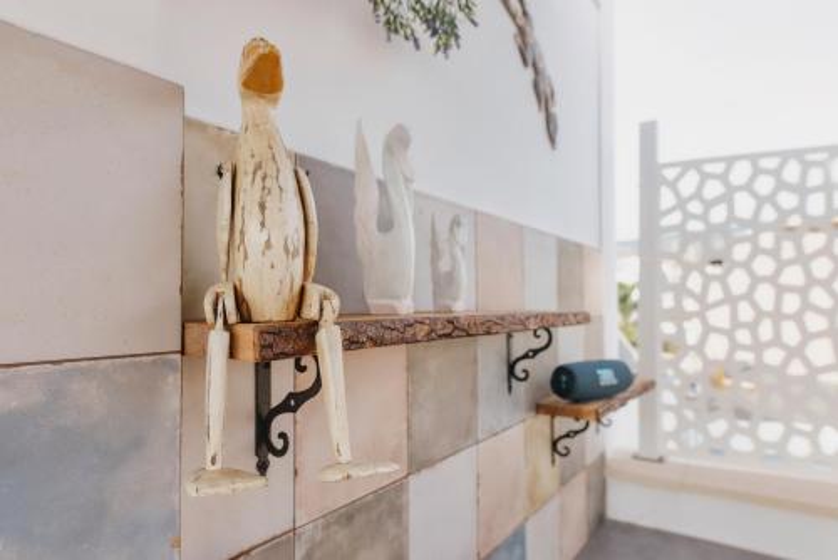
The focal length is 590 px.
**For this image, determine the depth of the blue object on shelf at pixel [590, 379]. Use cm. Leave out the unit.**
156.7

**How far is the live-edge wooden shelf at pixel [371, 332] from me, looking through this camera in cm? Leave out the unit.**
69.9

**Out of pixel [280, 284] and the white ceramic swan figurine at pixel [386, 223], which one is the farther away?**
white ceramic swan figurine at pixel [386, 223]

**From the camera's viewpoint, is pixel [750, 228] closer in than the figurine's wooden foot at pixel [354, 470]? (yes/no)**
No.

